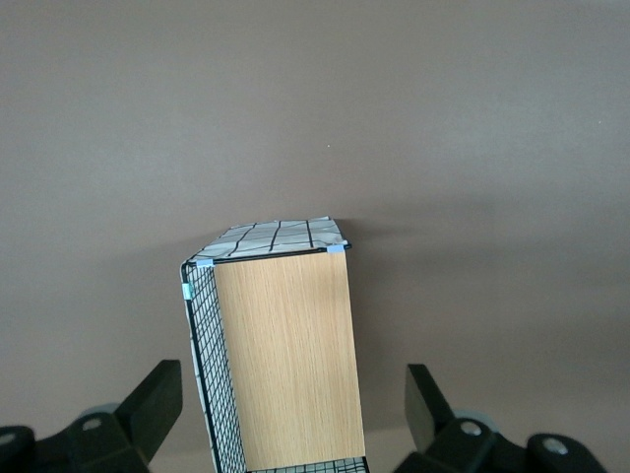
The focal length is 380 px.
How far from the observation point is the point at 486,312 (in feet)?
1.89

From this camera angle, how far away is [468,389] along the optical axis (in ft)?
1.95

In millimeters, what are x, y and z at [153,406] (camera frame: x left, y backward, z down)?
(53, -122, 53)

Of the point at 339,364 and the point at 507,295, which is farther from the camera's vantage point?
the point at 507,295

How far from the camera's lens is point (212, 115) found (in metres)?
0.52

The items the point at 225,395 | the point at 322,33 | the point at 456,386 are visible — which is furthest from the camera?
the point at 456,386

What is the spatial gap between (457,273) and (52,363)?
0.62m

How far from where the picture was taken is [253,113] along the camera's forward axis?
1.715ft

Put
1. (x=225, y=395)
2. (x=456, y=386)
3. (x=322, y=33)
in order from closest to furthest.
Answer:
(x=225, y=395)
(x=322, y=33)
(x=456, y=386)

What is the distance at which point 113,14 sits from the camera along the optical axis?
50.1 cm

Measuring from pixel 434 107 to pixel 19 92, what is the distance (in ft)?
1.85

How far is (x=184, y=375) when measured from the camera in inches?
24.45

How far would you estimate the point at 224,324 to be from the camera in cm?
39.1

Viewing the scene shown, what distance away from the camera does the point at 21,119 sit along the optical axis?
0.52 meters

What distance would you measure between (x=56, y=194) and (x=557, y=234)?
72.2 cm

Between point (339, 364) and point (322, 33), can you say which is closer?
point (339, 364)

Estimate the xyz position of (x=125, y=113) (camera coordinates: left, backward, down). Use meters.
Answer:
(0.263, -0.519, -0.175)

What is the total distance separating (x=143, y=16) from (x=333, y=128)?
0.954 feet

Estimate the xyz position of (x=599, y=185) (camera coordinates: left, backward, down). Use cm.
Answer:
(-40.9, -55.0, -8.1)

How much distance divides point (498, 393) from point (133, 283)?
58.3 centimetres

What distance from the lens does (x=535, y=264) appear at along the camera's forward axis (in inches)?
22.24

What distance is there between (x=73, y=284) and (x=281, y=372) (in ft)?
1.18

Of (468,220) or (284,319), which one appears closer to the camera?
(284,319)
